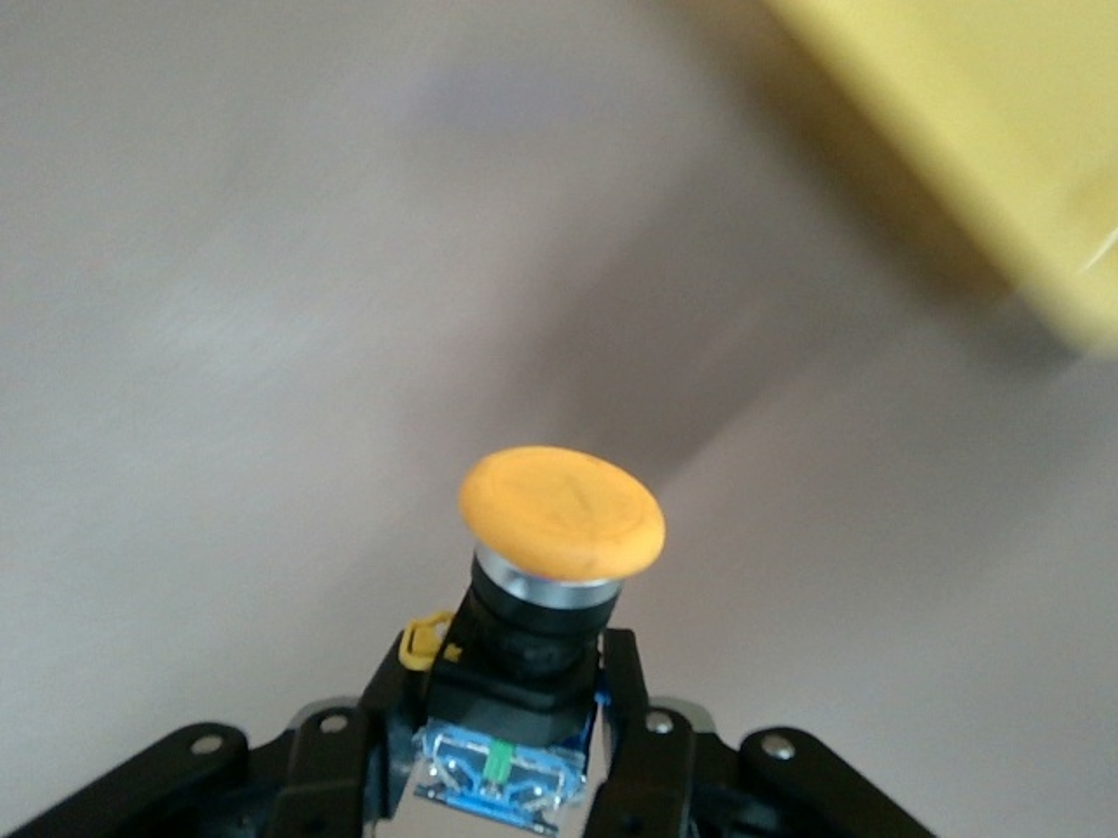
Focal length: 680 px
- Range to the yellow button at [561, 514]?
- About 4.7 in from the camera.
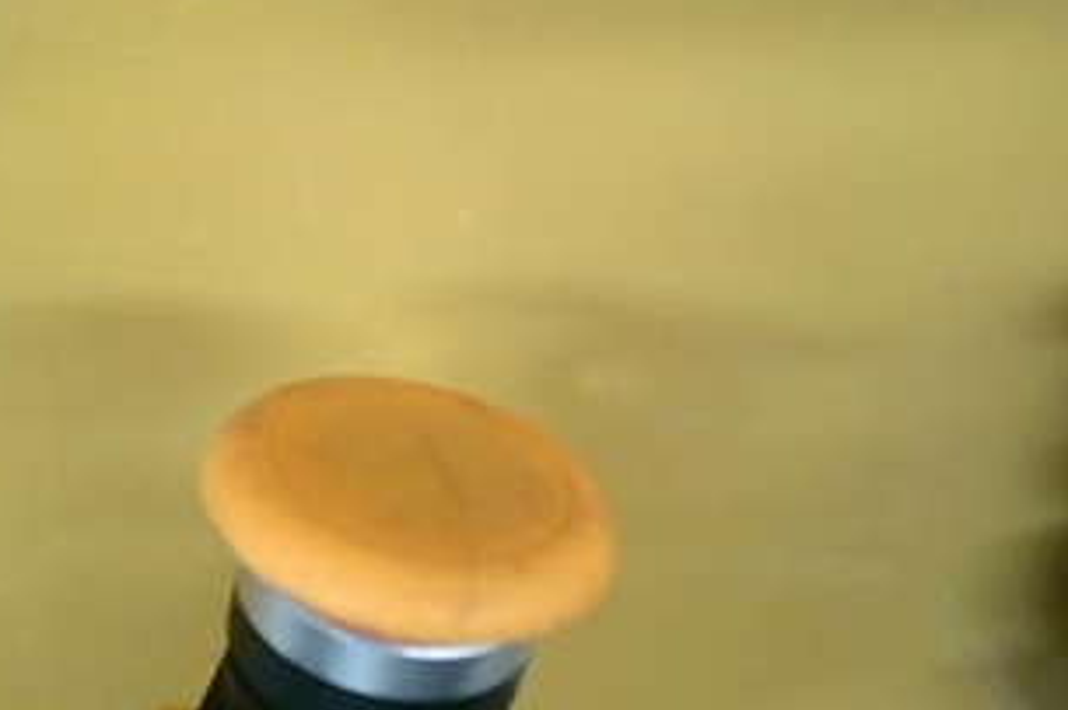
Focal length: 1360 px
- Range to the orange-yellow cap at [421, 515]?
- About 4.8 in from the camera.
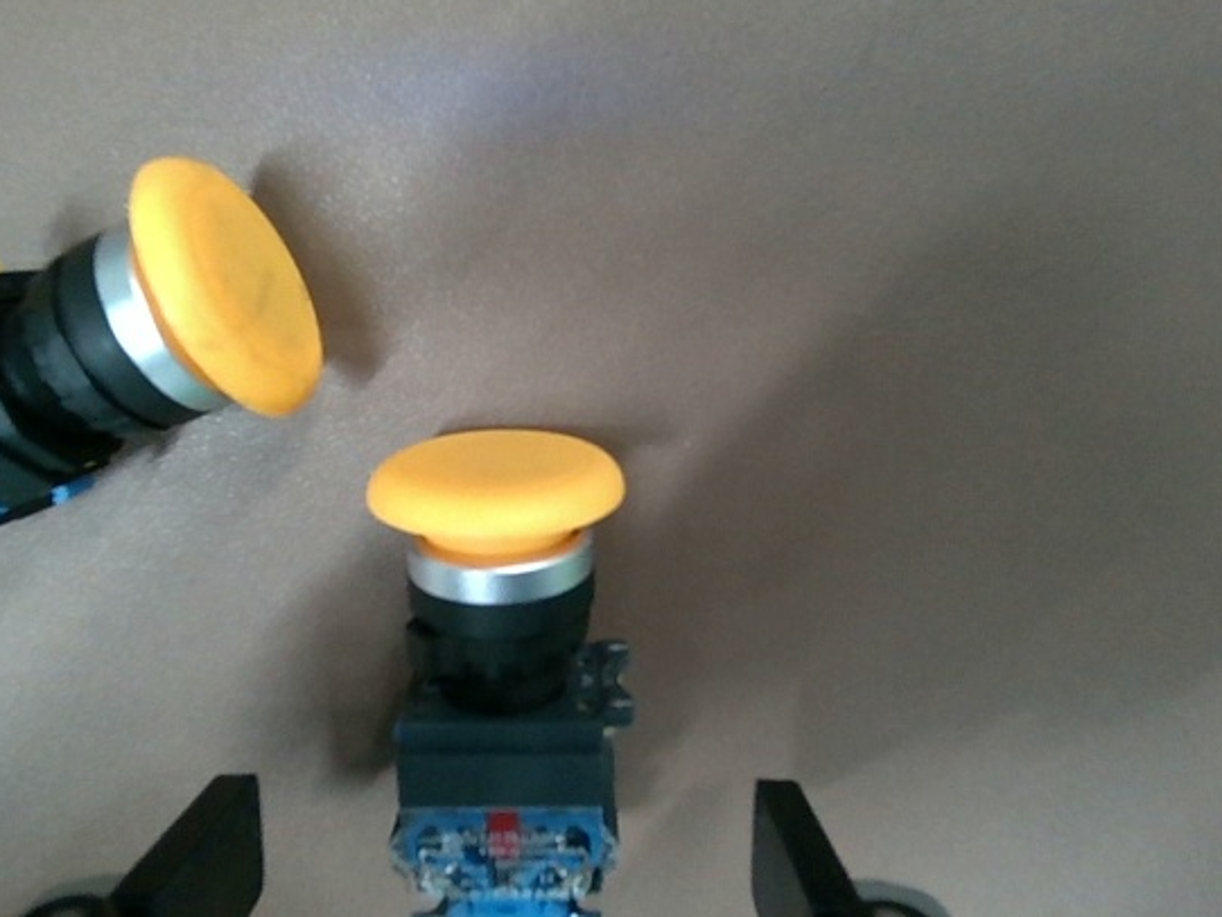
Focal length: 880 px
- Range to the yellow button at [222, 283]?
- About 4.6 in from the camera.
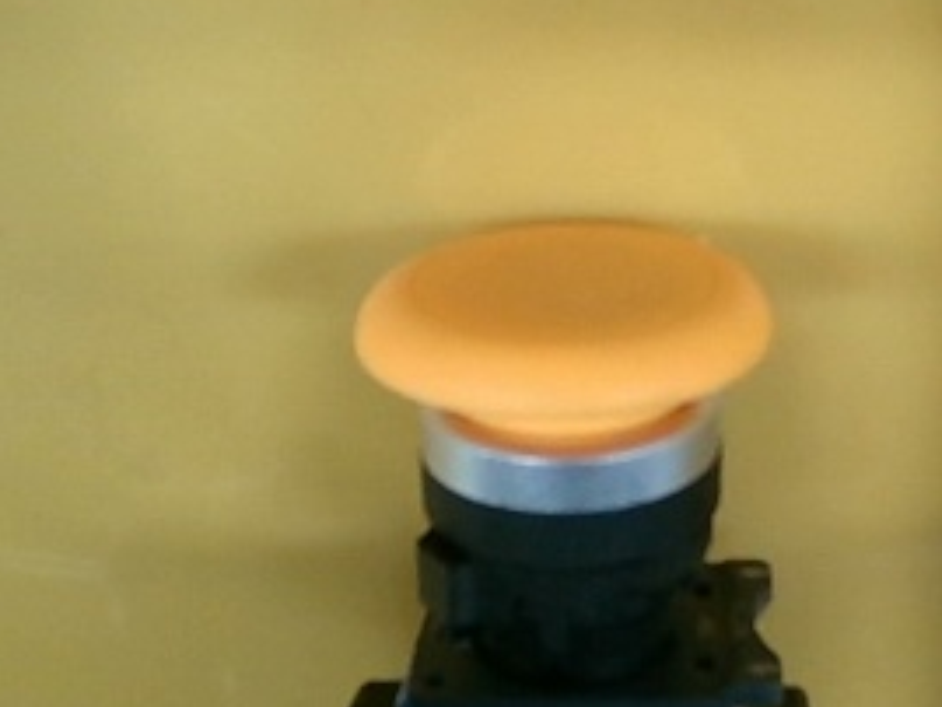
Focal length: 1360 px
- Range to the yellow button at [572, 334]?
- About 5.0 in from the camera.
